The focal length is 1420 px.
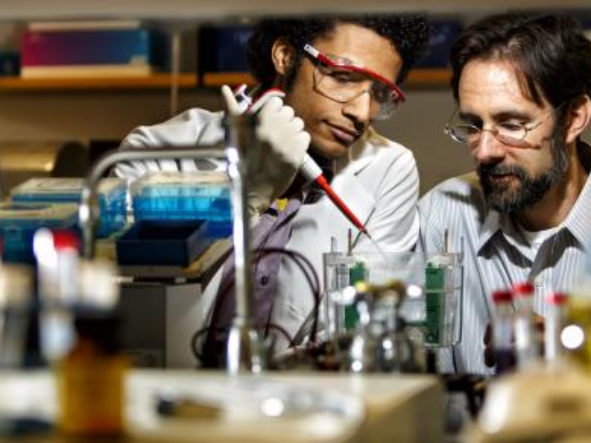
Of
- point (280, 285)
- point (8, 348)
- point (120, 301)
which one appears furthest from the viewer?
point (280, 285)

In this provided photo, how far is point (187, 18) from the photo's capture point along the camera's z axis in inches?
70.9

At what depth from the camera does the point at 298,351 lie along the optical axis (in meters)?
1.98

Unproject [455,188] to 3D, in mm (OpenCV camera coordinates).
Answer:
(346, -71, 3083)

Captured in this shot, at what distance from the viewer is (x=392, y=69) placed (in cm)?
283

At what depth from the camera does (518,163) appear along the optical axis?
9.46 feet

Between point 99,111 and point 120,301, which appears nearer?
point 120,301

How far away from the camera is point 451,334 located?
2.26m

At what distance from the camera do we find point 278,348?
2344 mm

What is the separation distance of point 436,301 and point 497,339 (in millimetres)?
743

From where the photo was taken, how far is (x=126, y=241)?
205 centimetres

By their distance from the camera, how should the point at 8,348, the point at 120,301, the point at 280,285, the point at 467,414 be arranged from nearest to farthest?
the point at 8,348
the point at 467,414
the point at 120,301
the point at 280,285

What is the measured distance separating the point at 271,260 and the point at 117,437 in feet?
4.87

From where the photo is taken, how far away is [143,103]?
12.3ft

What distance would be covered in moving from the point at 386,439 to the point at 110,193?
38.9 inches

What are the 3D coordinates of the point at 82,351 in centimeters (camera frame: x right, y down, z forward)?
(-16, 10, 106)

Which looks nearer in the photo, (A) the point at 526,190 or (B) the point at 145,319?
(B) the point at 145,319

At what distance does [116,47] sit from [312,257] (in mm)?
1219

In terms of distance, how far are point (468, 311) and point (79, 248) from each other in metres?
1.17

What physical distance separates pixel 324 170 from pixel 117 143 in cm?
113

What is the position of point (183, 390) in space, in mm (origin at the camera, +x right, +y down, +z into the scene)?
(-98, 148, 1243)

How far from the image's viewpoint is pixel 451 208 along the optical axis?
3.05 m
